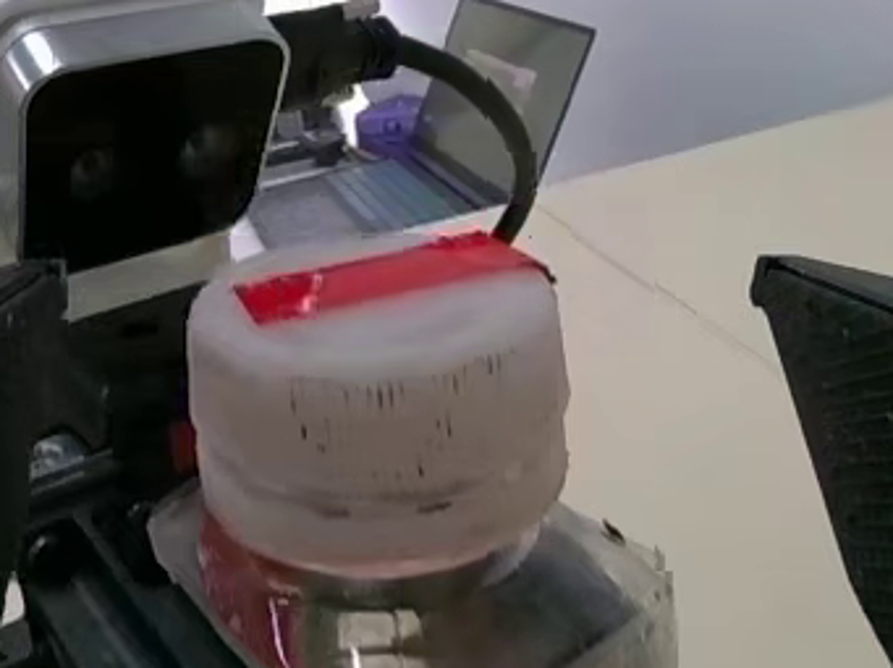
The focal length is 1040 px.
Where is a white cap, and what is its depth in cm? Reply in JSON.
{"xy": [381, 436], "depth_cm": 9.3}
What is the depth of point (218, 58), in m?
0.14
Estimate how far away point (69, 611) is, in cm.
12.8
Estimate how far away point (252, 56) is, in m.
0.14
